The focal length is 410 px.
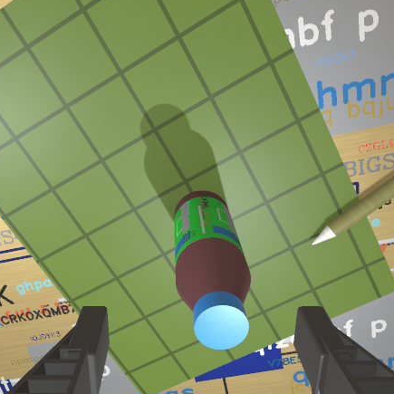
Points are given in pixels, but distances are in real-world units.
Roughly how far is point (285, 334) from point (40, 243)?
0.26 metres

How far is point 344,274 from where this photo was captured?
15.64 inches

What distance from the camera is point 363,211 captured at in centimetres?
35.8

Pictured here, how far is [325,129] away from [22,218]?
0.27 metres

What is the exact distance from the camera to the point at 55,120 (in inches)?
12.86

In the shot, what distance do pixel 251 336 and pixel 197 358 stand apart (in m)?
0.06

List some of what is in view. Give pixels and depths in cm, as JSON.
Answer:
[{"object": "marker", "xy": [366, 206], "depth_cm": 35.8}, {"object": "bottle", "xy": [211, 269], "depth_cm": 24.7}]

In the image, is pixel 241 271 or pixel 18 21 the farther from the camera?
pixel 18 21

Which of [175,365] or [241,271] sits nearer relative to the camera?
[241,271]

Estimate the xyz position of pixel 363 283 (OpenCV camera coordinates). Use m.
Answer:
(0.158, 0.083, 0.402)

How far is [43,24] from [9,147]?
103 mm

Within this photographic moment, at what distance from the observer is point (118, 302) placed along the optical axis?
39.4 centimetres

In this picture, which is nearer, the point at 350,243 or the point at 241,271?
the point at 241,271

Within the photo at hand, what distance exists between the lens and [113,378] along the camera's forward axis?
0.43 meters

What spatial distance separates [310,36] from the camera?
31.7 cm

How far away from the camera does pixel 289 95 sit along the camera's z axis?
0.33m

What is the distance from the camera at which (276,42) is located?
31.7 centimetres

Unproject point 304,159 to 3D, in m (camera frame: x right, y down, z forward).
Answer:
(0.090, -0.031, 0.353)
